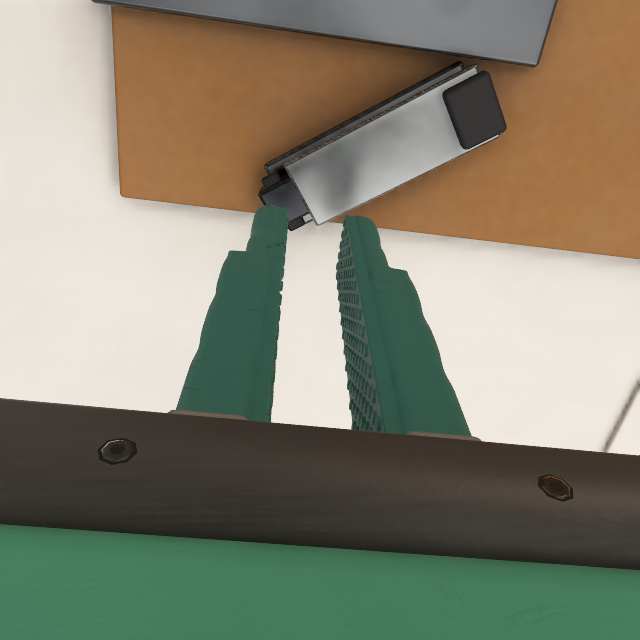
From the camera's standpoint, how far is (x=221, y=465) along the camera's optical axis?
7.1 cm

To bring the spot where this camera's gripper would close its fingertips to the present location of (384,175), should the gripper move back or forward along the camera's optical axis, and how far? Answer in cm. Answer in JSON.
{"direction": "forward", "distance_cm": 2.0}

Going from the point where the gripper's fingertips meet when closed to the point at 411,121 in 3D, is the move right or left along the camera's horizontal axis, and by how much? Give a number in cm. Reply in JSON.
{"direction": "right", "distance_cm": 3.8}

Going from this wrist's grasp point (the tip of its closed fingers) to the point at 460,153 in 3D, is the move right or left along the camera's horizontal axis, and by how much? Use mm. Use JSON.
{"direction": "right", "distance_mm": 59}

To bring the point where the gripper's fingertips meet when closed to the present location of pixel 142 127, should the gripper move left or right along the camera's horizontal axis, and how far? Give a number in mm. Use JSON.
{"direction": "left", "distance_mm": 71}

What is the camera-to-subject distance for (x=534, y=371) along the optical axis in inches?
12.16

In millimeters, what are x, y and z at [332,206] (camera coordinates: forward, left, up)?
(232, -5, 47)

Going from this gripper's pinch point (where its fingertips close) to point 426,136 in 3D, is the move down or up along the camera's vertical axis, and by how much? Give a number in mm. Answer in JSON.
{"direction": "up", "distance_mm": 43}

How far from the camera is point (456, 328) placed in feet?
0.965

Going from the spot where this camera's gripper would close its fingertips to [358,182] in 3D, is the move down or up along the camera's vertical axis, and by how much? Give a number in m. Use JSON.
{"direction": "up", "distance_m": 0.027}

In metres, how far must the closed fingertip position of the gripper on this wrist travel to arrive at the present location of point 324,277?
0.072

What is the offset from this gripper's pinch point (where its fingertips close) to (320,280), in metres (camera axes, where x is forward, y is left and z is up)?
(0.073, -0.003, -0.009)

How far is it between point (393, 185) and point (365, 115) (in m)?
0.030

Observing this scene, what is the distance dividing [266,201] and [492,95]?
96mm

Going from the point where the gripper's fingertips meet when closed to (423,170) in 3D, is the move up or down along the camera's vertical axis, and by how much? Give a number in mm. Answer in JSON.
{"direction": "up", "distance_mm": 31}

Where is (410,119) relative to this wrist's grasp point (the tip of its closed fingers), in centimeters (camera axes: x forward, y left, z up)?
(0.9, -3.8, 4.8)

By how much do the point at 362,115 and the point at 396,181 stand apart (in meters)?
0.030

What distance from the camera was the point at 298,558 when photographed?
60mm

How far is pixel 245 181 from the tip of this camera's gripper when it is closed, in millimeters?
57

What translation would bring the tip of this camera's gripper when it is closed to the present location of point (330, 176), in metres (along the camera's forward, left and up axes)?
(0.019, -0.007, 0.029)
